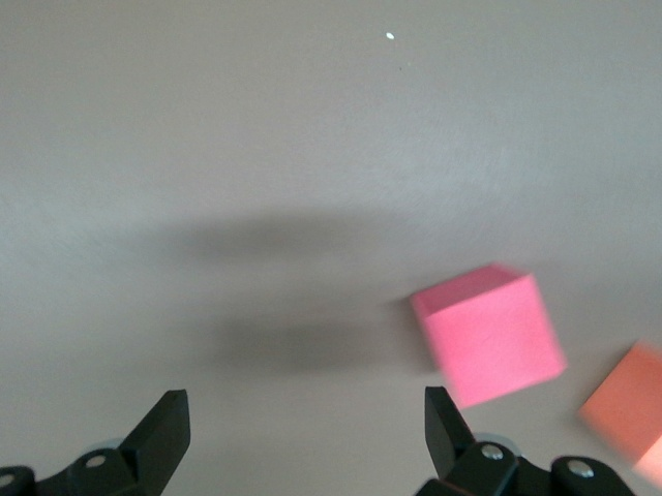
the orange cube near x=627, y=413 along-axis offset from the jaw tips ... 8 cm
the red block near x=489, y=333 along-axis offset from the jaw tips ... 6 cm
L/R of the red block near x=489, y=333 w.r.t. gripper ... right
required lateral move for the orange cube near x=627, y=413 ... right
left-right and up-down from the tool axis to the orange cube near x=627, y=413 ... 19 cm right / 5 cm down
